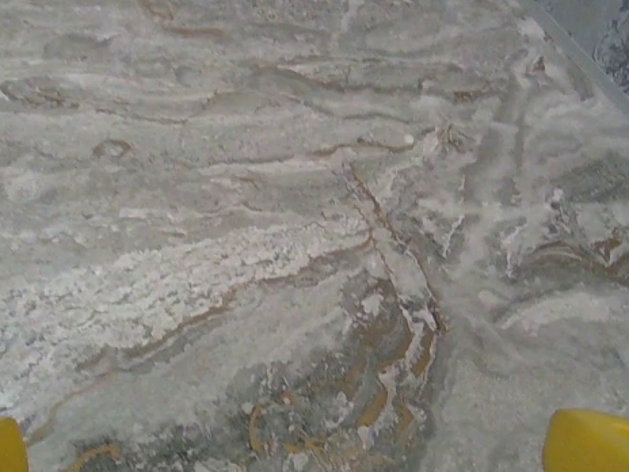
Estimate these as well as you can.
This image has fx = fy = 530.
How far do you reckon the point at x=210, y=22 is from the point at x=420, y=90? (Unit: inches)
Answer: Approximately 4.5 inches.
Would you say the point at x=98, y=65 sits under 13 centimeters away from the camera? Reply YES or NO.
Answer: NO.
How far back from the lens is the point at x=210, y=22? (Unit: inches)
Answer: Approximately 10.7 inches.
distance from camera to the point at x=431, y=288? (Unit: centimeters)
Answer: Approximately 18.4 centimeters.
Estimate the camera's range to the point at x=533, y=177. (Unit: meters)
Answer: Approximately 0.224 meters.
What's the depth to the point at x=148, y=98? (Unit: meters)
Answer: Approximately 0.230 meters.
